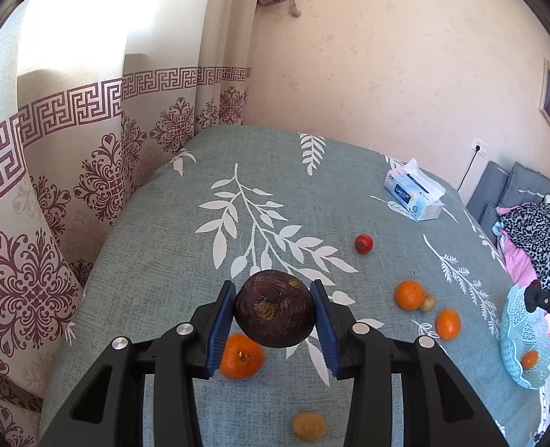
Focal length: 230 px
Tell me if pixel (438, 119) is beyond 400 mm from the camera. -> Yes
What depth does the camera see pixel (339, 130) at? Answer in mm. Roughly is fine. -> Roughly 1085 mm.
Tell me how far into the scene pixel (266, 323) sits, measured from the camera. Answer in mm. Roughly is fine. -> 96 mm or so.
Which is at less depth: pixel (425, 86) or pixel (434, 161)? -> Looks like pixel (425, 86).
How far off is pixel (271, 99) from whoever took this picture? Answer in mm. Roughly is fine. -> 1009 mm, roughly.
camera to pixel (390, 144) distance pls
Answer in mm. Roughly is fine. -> About 1100 mm from the camera.
